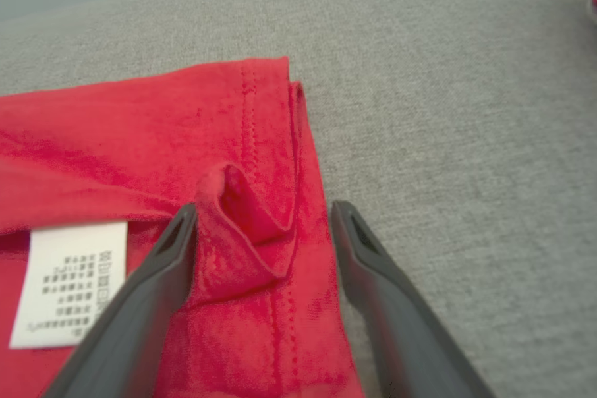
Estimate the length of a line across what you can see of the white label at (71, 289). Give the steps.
Physical size ≈ 3.2 cm
Endpoints: (60, 347), (84, 225)
Apparent size = √((84 - 60)² + (347 - 225)²) = 124 px
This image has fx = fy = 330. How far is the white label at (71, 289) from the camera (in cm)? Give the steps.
Distance = focal length · physical size / apparent size = 330 · 3.2 / 124 = 8.5 cm
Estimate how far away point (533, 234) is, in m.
0.084
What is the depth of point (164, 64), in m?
0.166
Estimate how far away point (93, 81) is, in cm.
16.7
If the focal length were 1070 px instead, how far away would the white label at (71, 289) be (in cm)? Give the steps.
Distance = focal length · physical size / apparent size = 1070 · 3.2 / 124 = 27.6 cm
